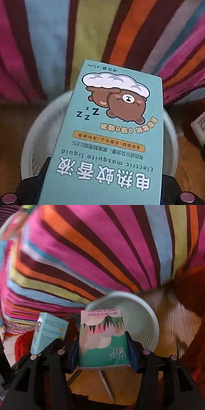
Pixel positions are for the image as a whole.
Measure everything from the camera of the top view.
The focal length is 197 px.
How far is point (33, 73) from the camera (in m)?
0.214
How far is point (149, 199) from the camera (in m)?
0.069
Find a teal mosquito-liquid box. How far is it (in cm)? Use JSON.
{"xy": [104, 150], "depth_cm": 7.8}
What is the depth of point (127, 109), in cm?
9.0
